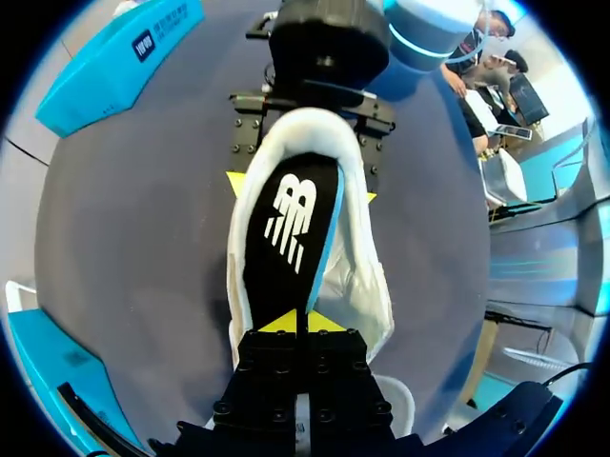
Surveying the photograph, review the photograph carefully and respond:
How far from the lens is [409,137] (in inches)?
9.63

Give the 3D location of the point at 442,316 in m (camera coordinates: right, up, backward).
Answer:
(0.198, -0.119, -0.219)

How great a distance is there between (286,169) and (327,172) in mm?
22

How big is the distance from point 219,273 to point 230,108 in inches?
8.03

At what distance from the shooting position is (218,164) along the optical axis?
20.1 cm

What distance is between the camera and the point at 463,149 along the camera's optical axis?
266mm

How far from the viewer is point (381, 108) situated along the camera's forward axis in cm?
12.3

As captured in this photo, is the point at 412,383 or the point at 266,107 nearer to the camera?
the point at 266,107

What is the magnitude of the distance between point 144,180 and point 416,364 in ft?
1.427

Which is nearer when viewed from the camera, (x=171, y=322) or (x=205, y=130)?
(x=171, y=322)

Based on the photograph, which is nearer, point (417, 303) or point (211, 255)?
point (211, 255)

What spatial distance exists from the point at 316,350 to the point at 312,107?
15.1cm

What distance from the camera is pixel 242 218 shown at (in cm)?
10.0

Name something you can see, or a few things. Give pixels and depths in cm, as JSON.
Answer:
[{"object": "insole", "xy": [286, 238], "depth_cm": 10.3}]

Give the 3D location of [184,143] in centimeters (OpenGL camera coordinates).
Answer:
(-14.6, 11.0, -19.8)

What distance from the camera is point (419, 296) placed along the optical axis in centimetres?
21.7

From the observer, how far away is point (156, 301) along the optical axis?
0.568 ft

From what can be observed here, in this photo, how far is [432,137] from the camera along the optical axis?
0.833 feet
